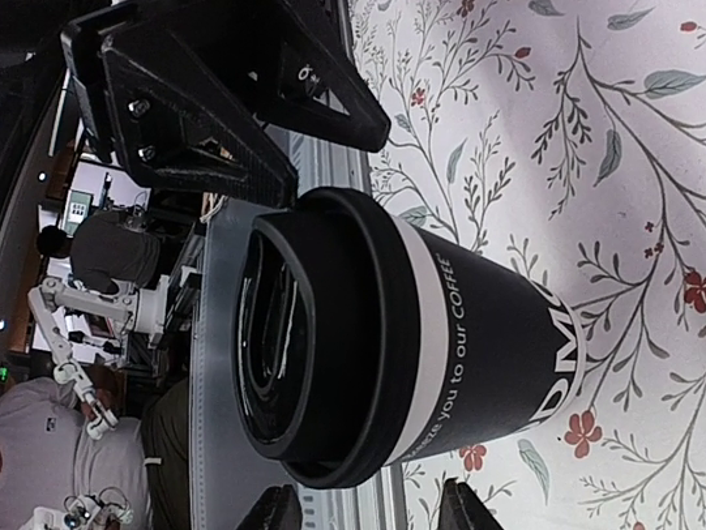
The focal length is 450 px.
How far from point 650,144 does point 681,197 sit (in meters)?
0.028

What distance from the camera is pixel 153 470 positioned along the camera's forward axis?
87.9 cm

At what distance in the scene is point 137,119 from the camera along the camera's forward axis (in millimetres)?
141

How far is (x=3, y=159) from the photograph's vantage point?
3.697 metres

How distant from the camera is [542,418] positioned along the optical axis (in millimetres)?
152

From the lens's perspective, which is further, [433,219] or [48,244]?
[48,244]

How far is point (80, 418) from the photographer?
3.025ft

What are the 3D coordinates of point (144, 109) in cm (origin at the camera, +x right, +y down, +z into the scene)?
(-7.3, -5.5, 13.8)

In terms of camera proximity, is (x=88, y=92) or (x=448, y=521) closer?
(x=448, y=521)

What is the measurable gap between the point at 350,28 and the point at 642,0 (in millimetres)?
342

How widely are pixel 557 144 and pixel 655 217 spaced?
65mm

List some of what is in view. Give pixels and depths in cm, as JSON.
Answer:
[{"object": "cup", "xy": [423, 345], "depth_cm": 10.0}]

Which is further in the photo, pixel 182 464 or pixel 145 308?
pixel 145 308

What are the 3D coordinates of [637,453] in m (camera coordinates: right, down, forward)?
(0.106, 0.070, 0.133)

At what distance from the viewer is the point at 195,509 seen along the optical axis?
60.6 cm

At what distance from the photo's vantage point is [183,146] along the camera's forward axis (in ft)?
0.515

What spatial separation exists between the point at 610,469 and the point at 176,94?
0.201m

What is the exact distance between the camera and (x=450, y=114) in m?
0.268
